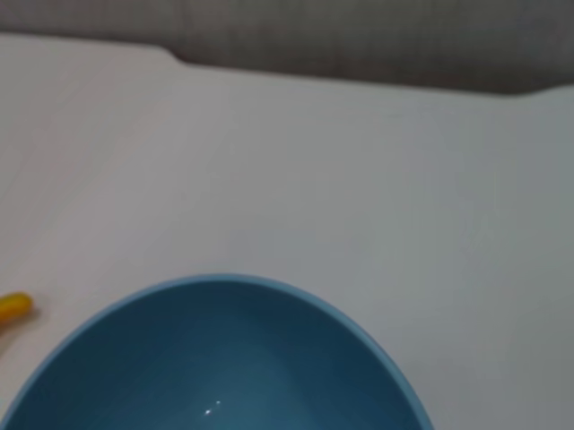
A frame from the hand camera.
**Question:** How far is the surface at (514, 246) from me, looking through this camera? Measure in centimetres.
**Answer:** 35.4cm.

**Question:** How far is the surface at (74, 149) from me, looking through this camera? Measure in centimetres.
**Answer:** It's 49.9cm away.

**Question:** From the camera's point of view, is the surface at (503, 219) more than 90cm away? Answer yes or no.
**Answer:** no

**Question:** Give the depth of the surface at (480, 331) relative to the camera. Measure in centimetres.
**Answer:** The camera is 31.6cm from the surface at (480, 331).

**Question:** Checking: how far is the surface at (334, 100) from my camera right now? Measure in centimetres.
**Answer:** Maybe 49.2cm.

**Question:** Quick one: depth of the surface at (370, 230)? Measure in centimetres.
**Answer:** 38.2cm, roughly.

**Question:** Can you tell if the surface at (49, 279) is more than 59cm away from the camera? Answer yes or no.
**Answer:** no

